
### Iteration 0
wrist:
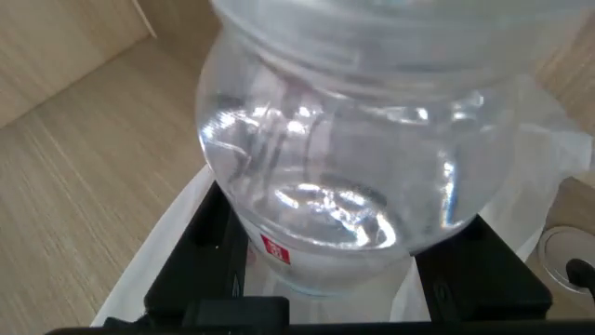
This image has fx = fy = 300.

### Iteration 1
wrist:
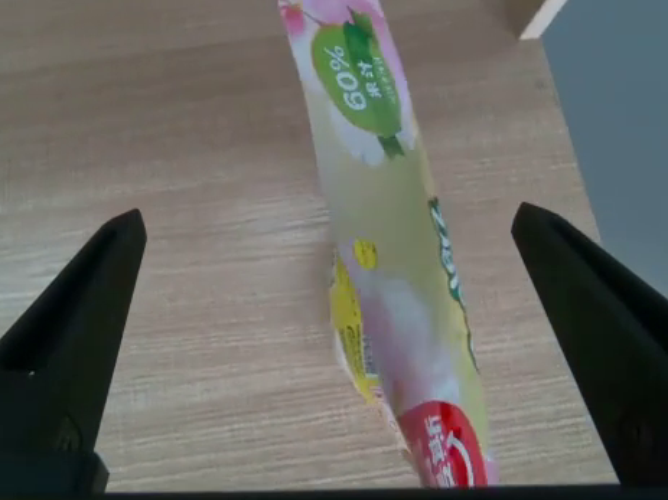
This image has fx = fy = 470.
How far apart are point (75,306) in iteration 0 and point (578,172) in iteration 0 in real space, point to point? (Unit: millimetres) 501
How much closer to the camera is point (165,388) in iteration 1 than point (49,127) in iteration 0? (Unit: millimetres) 131
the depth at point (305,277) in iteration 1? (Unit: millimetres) 294
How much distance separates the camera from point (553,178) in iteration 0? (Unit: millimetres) 307
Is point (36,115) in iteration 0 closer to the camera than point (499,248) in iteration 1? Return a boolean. False
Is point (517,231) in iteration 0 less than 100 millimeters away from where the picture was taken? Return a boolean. False
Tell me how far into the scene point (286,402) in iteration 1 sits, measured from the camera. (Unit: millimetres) 278
